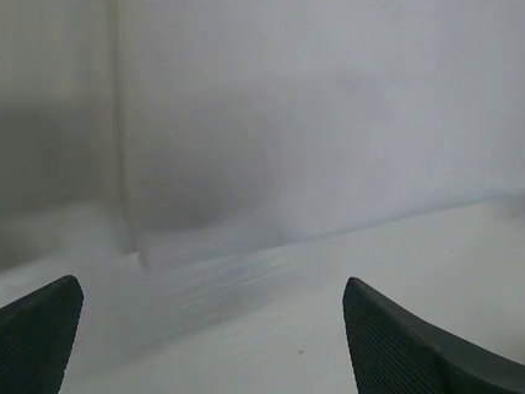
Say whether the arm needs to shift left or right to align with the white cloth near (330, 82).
right

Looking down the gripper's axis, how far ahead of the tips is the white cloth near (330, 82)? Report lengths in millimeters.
92

